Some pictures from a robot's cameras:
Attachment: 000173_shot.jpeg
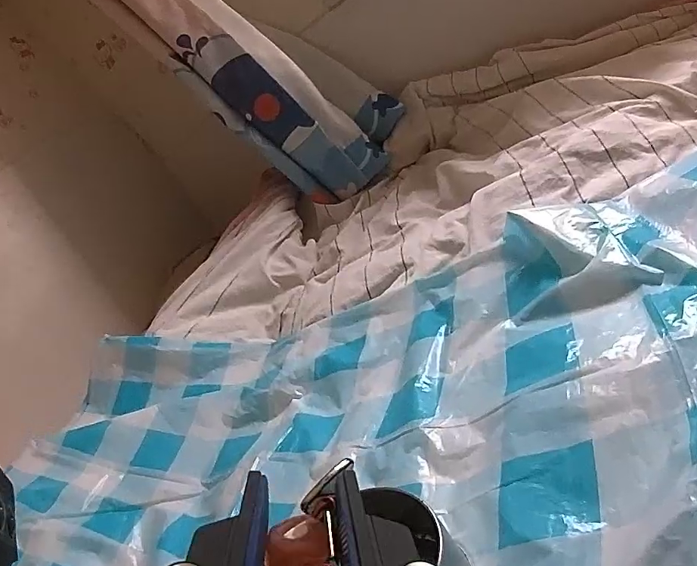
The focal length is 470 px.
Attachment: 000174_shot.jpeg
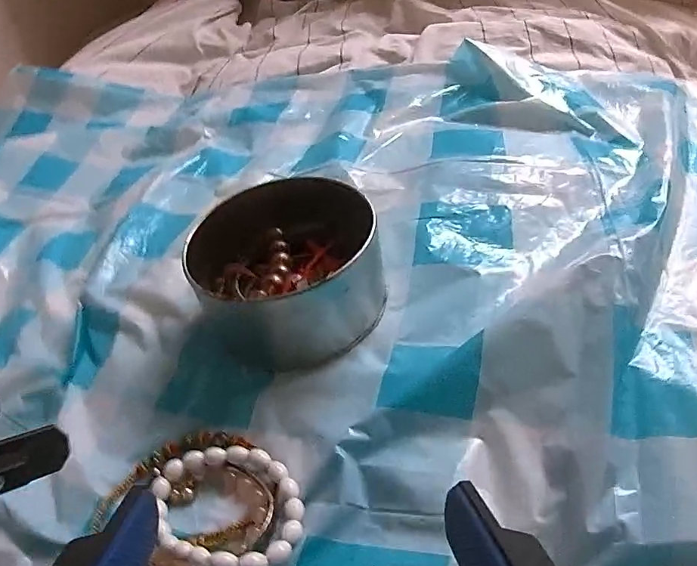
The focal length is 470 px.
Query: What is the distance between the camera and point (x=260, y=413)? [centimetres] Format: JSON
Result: {"result_cm": 20.0}
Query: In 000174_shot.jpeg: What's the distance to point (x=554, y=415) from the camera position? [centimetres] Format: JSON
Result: {"result_cm": 16.0}
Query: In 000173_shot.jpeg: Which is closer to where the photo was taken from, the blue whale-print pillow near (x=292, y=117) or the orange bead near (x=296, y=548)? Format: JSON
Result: {"result": "orange bead"}
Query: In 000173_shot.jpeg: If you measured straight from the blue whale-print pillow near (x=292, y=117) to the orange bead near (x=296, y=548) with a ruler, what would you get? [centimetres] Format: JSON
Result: {"result_cm": 85.0}
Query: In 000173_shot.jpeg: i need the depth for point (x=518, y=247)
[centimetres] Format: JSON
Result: {"result_cm": 42.0}
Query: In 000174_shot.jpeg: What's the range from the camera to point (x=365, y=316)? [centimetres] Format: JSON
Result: {"result_cm": 22.0}
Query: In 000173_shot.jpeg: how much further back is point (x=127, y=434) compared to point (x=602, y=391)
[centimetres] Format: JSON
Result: {"result_cm": 26.8}
